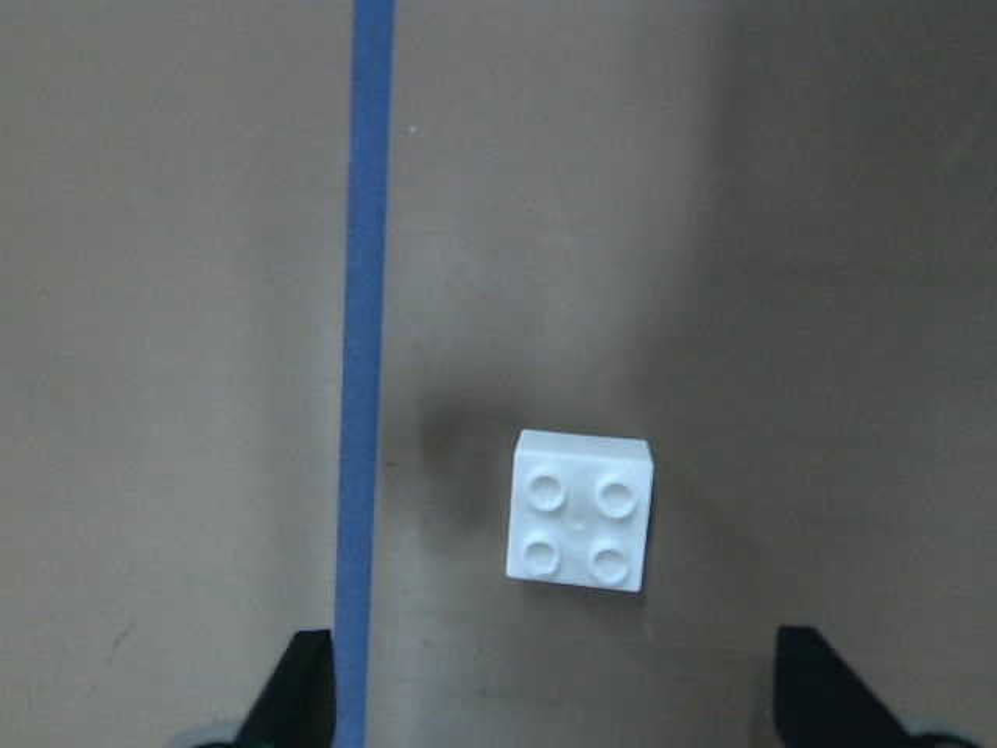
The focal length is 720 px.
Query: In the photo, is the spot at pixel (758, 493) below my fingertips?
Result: No.
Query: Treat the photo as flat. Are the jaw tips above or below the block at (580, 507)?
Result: The jaw tips appear below the block at (580, 507) in the photo.
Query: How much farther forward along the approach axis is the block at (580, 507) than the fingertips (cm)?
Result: That'd be 1.2 centimeters.
